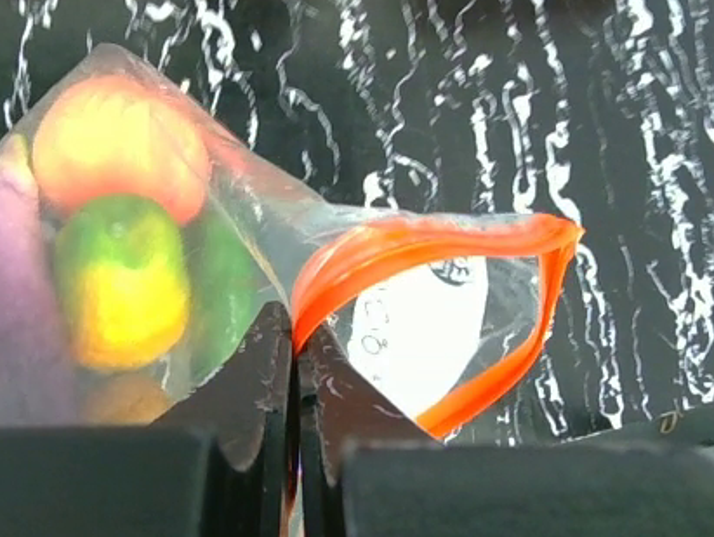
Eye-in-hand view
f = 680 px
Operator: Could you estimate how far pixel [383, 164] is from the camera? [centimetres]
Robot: 45.8
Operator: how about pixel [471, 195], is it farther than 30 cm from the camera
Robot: yes
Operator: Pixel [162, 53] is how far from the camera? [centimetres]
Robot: 38.8
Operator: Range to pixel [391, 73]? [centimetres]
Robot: 47.1
